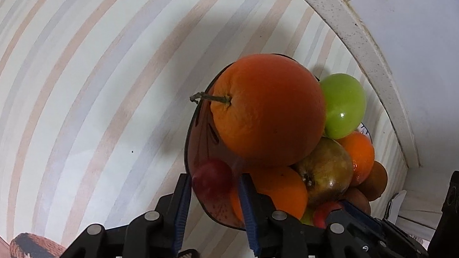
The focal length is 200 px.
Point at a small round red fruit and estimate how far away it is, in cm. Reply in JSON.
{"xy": [212, 179], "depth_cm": 12.1}
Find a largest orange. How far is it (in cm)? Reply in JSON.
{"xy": [269, 115], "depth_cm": 9.8}
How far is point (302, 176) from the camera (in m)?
0.144
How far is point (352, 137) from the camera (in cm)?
17.0
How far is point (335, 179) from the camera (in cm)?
12.9
